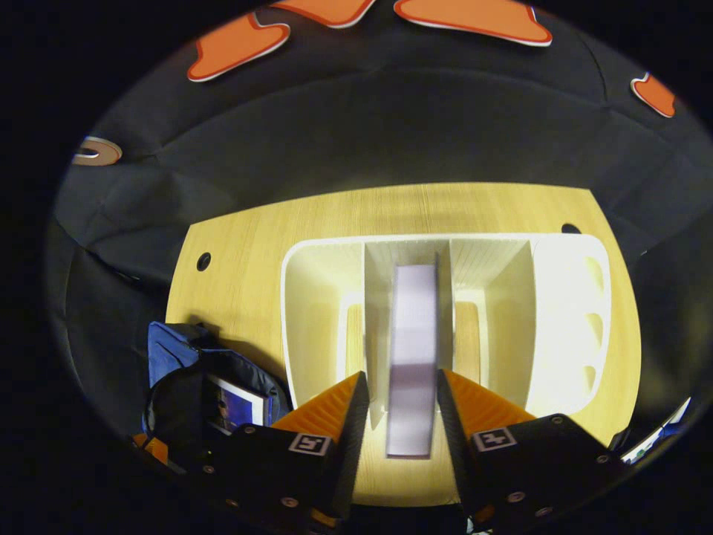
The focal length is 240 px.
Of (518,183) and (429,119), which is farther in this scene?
(518,183)

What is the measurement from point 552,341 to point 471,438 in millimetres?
181

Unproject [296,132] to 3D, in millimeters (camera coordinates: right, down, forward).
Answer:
(-91, -211, 278)

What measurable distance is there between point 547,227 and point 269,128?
0.52 meters

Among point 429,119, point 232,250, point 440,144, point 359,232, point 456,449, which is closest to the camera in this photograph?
point 456,449

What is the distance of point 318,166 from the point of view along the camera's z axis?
37.1 centimetres

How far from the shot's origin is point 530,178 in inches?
14.27

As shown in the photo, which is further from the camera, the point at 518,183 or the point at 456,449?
the point at 518,183

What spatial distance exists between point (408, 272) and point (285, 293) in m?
0.14

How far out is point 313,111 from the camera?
23.8 centimetres

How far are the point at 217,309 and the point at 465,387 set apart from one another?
1.668ft

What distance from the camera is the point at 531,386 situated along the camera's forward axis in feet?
0.51

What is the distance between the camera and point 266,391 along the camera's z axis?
0.32 m

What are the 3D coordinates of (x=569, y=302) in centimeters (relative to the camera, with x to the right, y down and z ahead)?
(20.9, 3.9, 16.6)

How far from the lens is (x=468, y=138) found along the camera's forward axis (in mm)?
279

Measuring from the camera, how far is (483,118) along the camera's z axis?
22.7 centimetres

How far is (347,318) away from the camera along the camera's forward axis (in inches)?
14.80

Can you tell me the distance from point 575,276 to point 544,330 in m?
0.08

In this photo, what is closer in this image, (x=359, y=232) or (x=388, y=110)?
(x=388, y=110)

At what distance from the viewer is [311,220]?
0.47 m

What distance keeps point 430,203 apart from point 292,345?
1.201 feet

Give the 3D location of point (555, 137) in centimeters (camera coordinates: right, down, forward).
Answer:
(29.1, -23.6, 21.4)

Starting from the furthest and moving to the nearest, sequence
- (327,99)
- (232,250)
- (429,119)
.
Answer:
(232,250) → (429,119) → (327,99)
